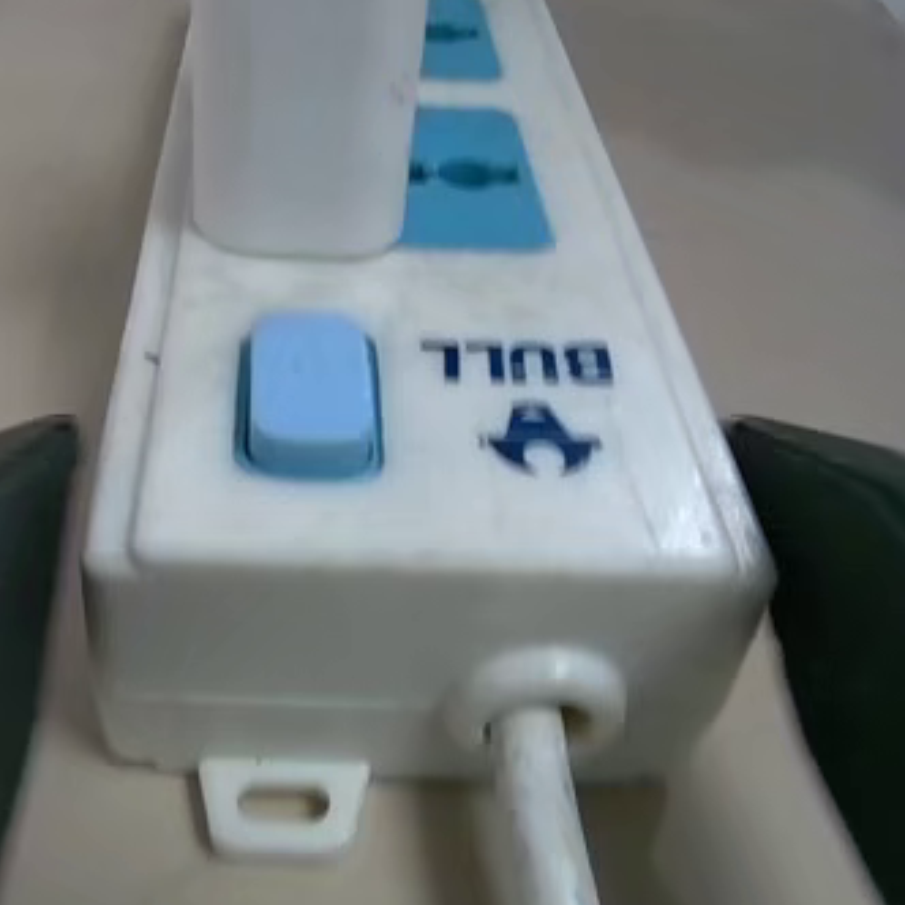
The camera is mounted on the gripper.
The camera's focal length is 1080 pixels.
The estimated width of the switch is 13 mm.
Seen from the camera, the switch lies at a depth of 96 mm.
